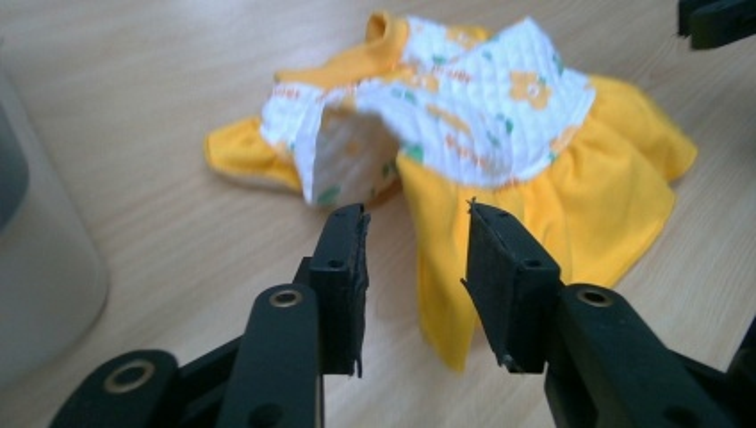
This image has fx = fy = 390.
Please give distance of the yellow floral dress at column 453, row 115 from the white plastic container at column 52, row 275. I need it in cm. 18.8 centimetres
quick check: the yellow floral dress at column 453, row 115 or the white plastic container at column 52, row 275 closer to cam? The white plastic container
